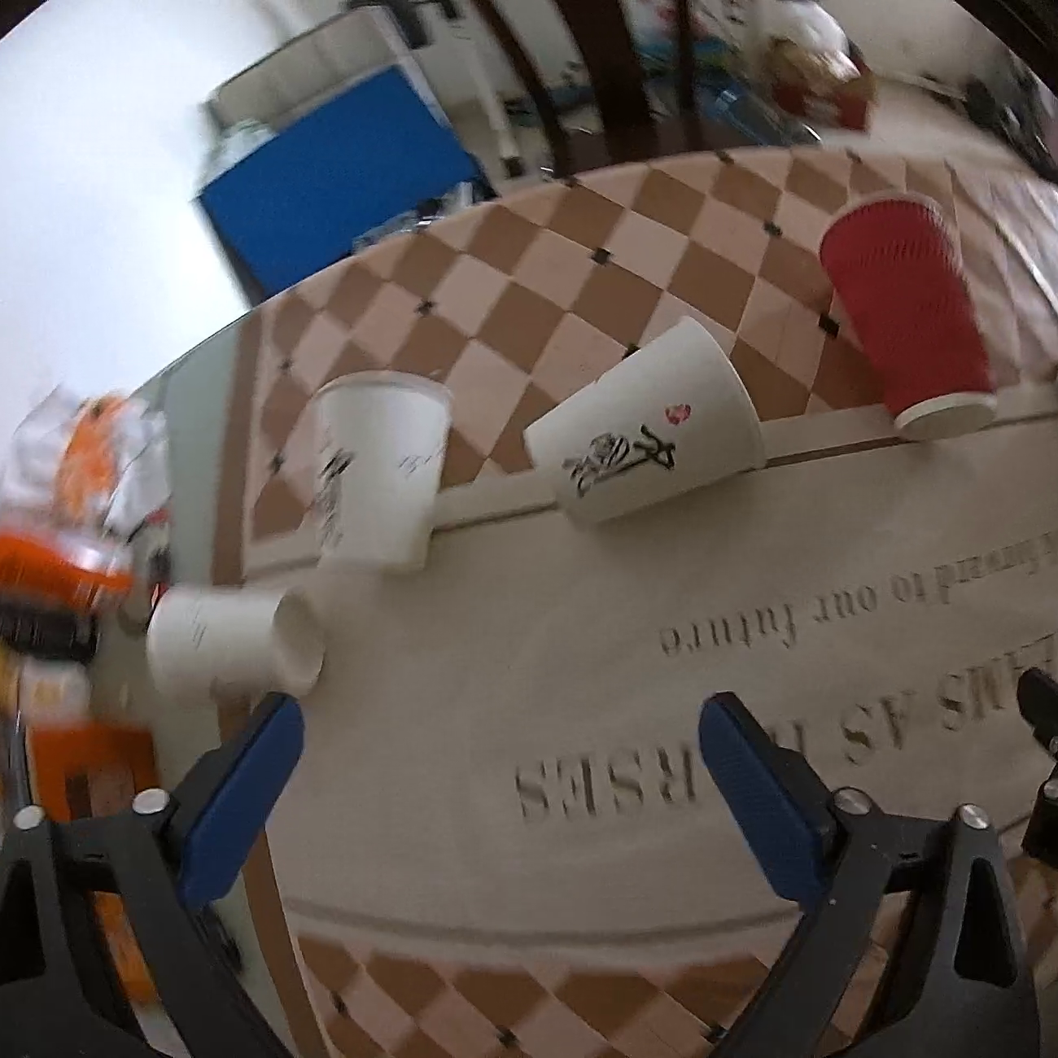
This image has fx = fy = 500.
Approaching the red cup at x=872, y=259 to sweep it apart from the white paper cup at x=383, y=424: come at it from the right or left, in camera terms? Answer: left
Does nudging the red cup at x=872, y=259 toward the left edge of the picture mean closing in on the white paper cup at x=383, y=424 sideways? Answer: yes
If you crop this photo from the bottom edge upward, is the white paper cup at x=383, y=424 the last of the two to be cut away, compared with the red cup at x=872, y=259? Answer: no
